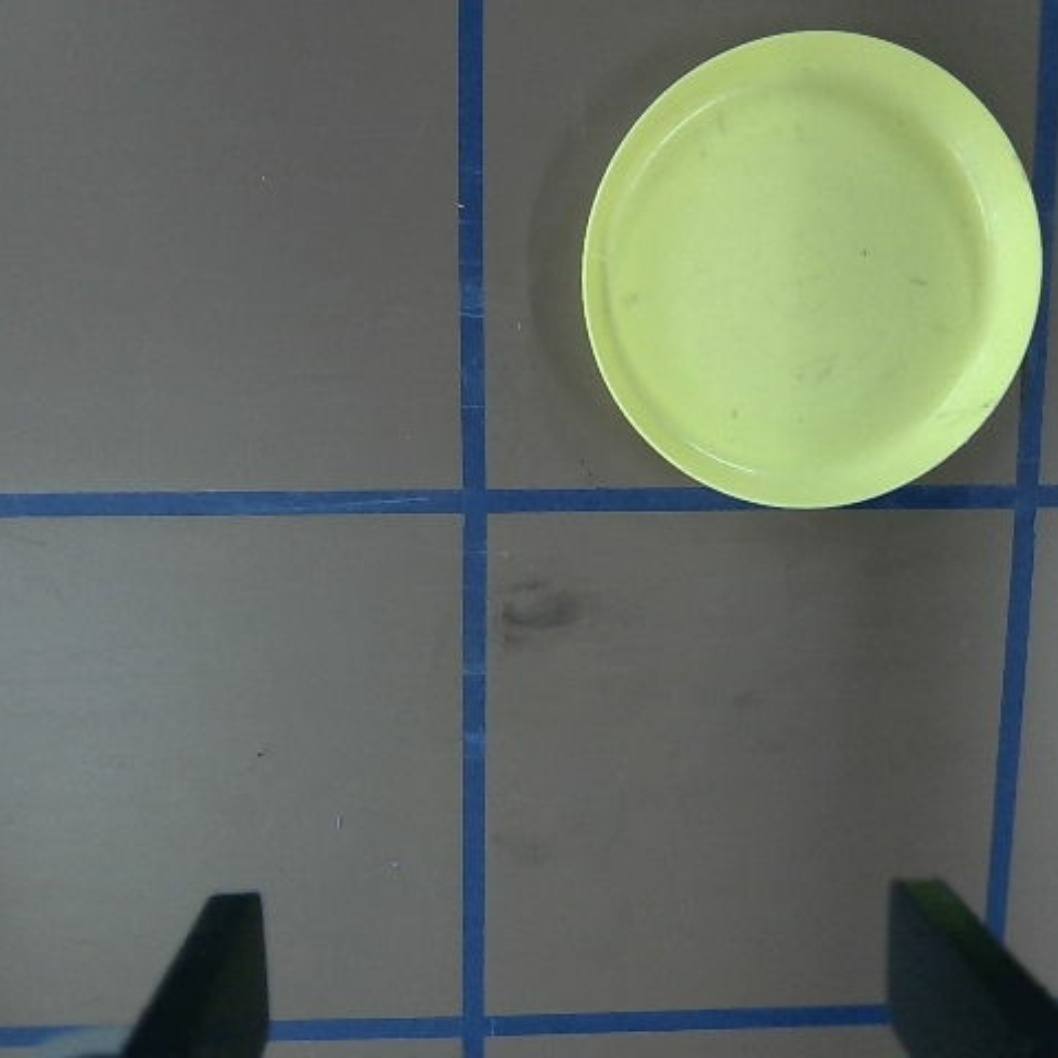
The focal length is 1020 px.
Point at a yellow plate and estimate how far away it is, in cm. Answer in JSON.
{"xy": [812, 236], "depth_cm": 41.8}
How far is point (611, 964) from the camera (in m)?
0.46
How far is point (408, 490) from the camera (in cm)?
42.8
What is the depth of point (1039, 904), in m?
0.46
